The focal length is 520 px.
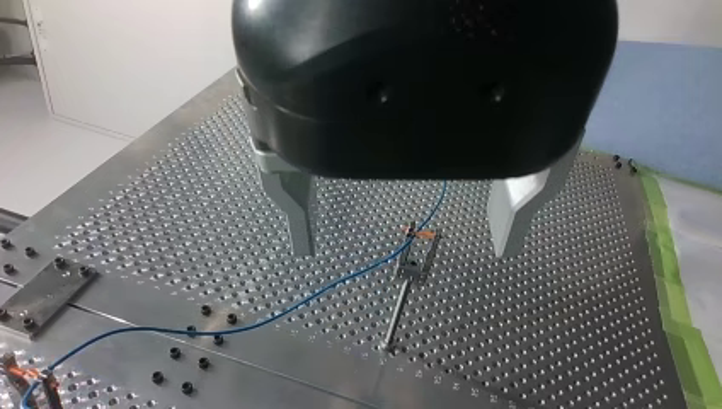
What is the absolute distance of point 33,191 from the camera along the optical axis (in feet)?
5.44

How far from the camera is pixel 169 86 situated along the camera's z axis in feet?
5.79

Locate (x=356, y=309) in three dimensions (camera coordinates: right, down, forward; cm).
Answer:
(-1.2, 10.3, 60.0)

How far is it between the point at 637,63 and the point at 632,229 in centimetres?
62.0

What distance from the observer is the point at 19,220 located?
2.144 feet

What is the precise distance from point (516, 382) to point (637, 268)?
1.059ft

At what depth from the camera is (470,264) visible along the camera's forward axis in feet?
2.29

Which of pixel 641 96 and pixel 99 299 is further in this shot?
pixel 641 96

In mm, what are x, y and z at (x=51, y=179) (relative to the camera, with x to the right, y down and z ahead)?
(-1041, -135, 1716)

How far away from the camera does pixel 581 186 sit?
3.008ft

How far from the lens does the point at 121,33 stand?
169.1 cm

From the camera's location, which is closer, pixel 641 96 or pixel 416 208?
pixel 416 208

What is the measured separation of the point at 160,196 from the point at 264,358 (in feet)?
0.97

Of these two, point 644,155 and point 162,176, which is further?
point 644,155

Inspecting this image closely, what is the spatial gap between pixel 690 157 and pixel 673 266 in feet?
1.41

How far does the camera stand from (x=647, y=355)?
62.3cm

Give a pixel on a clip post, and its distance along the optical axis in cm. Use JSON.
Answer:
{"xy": [399, 307], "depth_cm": 52.6}

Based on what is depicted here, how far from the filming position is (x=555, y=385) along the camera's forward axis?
56.2 cm
